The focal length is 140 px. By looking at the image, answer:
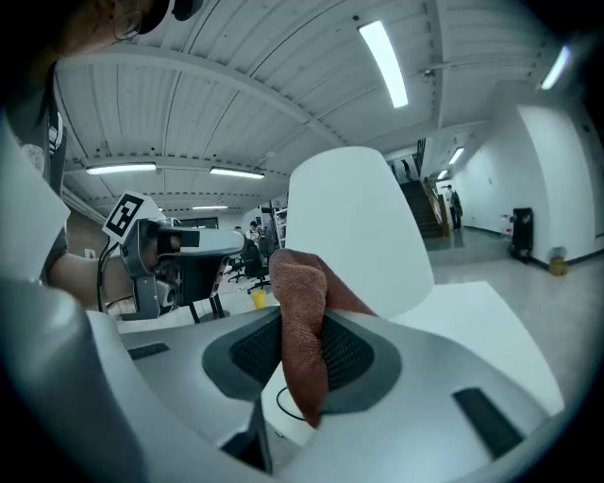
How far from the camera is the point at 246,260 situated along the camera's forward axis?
2920 millimetres

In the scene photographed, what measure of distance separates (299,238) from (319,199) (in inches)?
1.87

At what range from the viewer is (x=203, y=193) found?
158.43 inches

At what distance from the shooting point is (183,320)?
1.790m

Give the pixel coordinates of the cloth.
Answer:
[303,330]

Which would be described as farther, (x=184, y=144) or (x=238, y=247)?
(x=184, y=144)

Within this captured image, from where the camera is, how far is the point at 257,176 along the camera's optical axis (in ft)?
9.770

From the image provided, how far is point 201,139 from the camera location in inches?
72.08

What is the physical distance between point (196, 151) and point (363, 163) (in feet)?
10.668

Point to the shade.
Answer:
(359,227)

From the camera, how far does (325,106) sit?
169.4cm

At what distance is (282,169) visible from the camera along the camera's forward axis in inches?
145.88

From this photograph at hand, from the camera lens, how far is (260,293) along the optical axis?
6.759ft

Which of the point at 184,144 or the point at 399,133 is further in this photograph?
the point at 399,133

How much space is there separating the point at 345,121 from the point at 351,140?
2.214ft

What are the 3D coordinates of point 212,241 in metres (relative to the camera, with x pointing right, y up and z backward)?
(-0.104, -0.005, -0.148)

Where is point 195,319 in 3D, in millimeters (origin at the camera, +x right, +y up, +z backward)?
(-1584, -1200, -1635)

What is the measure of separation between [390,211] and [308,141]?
3150 millimetres

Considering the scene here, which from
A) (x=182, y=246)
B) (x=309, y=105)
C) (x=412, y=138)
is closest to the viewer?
(x=182, y=246)
